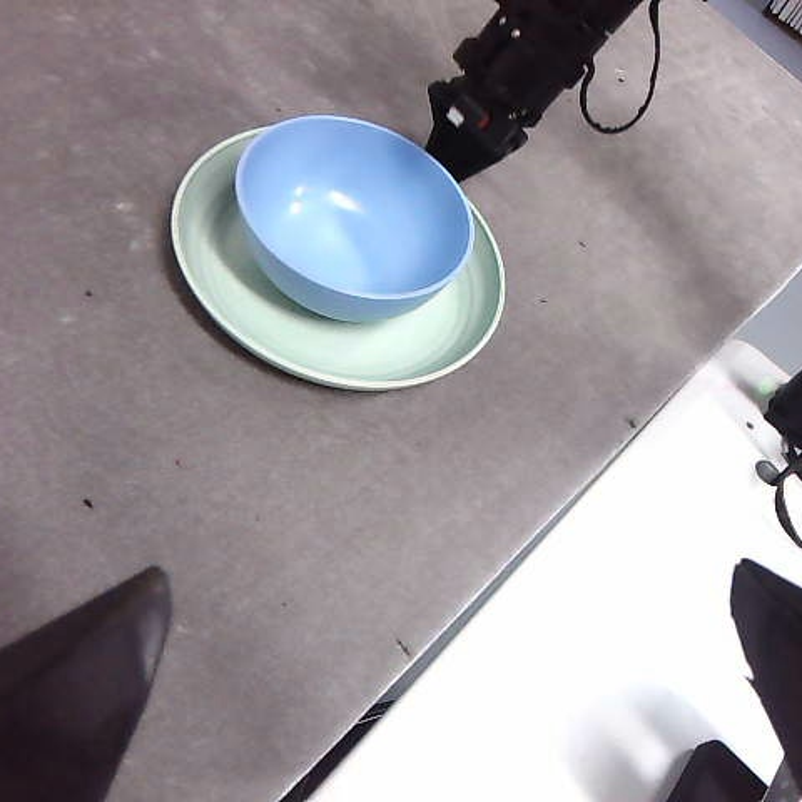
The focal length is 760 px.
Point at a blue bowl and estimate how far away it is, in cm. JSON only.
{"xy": [361, 226], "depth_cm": 48.9}
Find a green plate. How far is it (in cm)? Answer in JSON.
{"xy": [410, 350], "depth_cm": 45.4}
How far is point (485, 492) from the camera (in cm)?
42.4
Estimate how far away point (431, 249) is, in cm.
47.3
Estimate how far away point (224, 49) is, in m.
0.555
